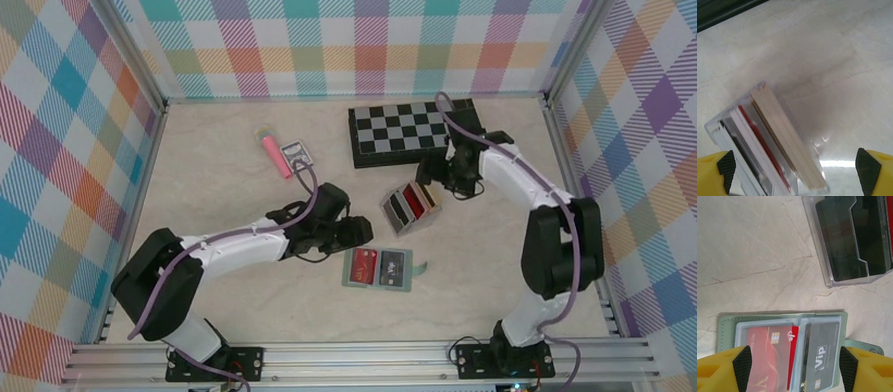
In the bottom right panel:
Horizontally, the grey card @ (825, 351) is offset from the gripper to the right.
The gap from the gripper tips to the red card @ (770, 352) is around 64 millimetres.
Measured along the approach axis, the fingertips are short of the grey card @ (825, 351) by 74 millimetres.
